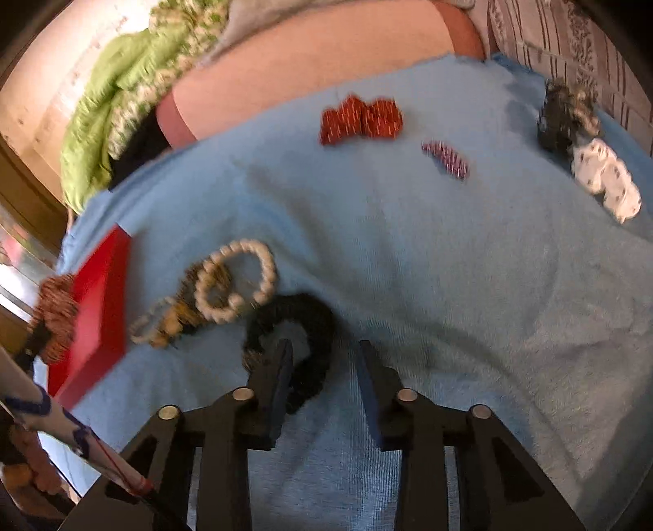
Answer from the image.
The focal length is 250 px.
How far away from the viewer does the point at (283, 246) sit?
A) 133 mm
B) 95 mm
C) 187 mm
C)
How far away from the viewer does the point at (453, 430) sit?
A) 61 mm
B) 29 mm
A)
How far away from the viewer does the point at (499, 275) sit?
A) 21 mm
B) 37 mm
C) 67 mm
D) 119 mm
D)
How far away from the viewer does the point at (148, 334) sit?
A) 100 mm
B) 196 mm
B)
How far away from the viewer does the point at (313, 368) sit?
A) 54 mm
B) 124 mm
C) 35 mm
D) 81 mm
B)
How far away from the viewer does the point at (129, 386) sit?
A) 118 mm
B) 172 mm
B)
